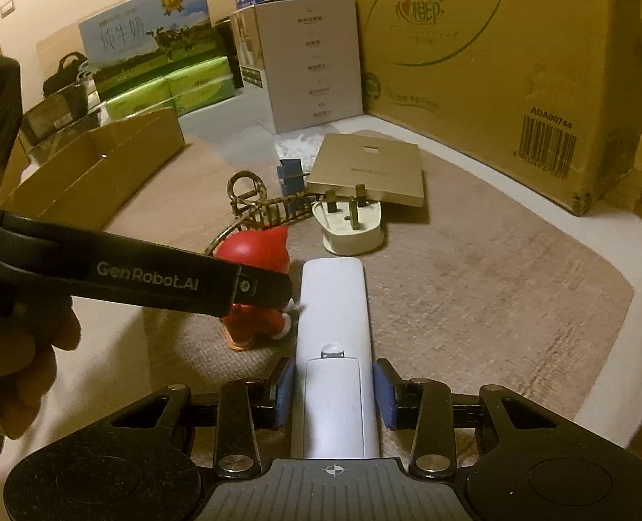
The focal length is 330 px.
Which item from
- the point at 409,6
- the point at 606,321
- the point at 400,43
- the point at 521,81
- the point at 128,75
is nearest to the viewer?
the point at 606,321

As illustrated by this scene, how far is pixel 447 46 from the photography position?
0.886 feet

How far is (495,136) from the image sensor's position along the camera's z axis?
27.9 centimetres

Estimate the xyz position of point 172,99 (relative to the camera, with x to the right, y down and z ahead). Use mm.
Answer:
(-294, -323, 566)

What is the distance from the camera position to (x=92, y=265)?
0.081 m

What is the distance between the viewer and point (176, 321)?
20.8 centimetres

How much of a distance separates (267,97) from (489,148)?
10.38 inches

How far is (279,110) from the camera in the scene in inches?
15.48

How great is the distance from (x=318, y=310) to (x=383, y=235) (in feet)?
0.289

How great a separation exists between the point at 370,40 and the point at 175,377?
1.379 feet

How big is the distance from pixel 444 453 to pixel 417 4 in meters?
0.382

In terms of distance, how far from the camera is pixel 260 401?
0.307 ft

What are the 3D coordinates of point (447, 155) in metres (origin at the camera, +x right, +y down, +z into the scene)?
(0.132, -0.113, 0.328)

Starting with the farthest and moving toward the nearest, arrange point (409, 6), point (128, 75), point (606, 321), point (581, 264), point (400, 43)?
1. point (128, 75)
2. point (400, 43)
3. point (409, 6)
4. point (581, 264)
5. point (606, 321)

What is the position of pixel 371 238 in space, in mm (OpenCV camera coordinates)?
(34, -15, 226)

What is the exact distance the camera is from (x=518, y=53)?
208 millimetres

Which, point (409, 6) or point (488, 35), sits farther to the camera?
point (409, 6)

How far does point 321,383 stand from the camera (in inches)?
5.12

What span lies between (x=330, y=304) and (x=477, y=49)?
26.8cm

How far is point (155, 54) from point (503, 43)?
639 millimetres

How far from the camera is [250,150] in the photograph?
0.393 metres

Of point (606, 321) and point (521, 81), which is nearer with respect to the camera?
point (606, 321)
